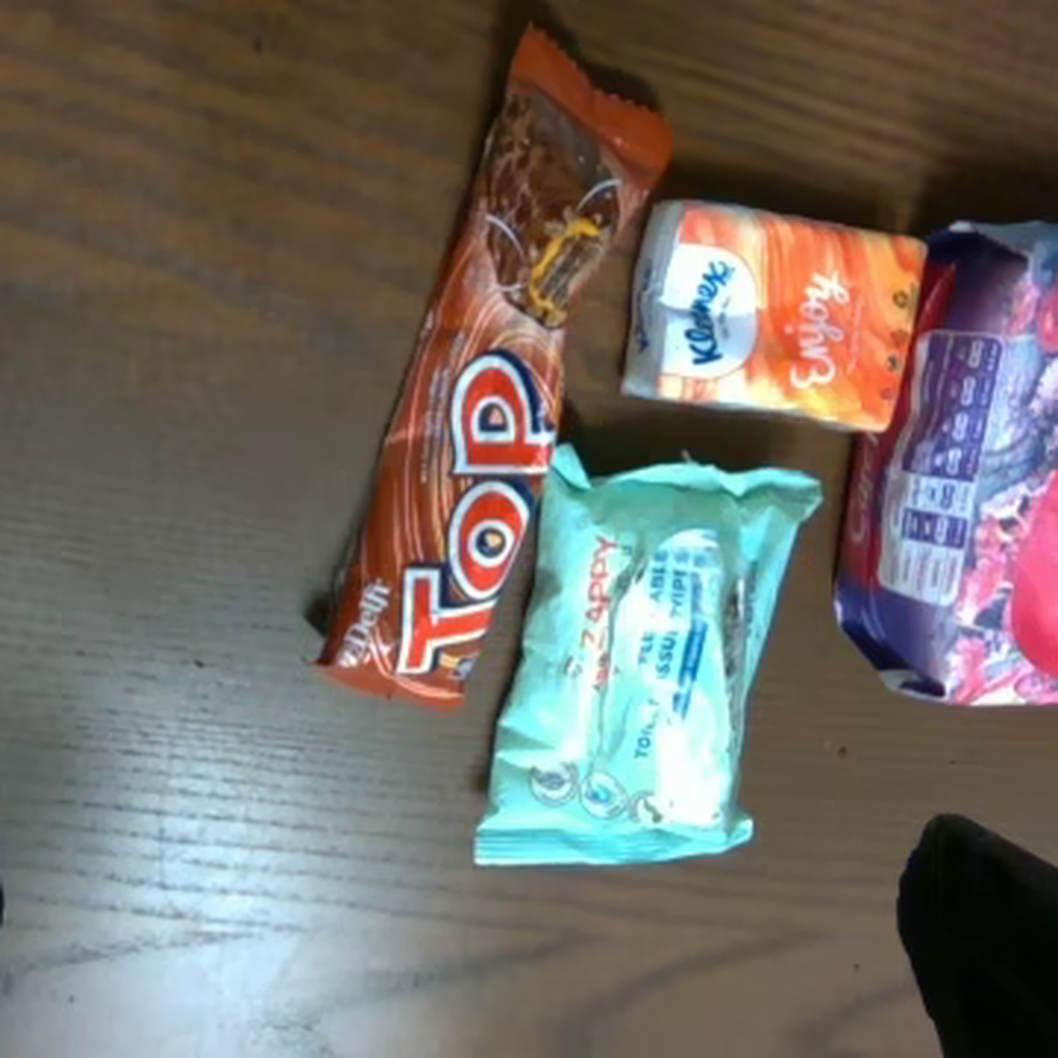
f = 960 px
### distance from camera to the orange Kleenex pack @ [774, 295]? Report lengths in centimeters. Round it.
25 centimeters

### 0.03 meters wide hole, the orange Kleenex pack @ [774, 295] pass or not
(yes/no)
no

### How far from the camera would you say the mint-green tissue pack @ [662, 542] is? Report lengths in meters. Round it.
0.25 meters

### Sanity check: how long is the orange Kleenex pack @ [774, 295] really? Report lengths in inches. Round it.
3 inches

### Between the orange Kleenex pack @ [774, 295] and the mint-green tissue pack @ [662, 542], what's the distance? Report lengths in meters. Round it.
0.07 meters

